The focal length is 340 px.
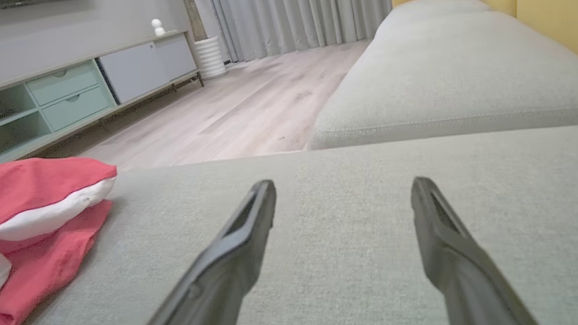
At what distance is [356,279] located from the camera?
0.742ft

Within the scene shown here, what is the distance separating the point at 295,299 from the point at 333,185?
0.140 metres

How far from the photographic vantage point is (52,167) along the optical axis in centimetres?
40.6

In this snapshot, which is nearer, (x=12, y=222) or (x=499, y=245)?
(x=499, y=245)

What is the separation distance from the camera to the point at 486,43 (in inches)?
29.46

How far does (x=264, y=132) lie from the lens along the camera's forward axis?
1693 mm

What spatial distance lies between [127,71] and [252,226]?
263.6cm

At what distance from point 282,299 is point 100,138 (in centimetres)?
250.9

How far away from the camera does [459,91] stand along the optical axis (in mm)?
556

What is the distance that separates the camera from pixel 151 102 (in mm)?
3104

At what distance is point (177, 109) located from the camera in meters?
2.612

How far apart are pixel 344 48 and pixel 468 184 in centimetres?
320.4

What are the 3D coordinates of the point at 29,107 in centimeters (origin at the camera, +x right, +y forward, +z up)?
(-136.1, 197.2, 29.0)

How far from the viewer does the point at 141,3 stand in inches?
118.44

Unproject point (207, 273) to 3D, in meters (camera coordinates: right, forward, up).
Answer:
(-0.020, 0.087, -0.027)

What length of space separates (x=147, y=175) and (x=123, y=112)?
2.704m

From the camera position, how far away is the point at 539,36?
0.777 meters

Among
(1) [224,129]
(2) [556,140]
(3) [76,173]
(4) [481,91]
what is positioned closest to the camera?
(2) [556,140]

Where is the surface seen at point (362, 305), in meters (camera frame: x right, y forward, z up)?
(0.046, 0.208, -0.090)

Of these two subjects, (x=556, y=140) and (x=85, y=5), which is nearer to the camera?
(x=556, y=140)

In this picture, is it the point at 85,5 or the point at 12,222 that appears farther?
the point at 85,5

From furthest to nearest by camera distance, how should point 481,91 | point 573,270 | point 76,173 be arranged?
point 481,91 → point 76,173 → point 573,270

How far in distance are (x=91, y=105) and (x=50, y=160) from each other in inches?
80.92
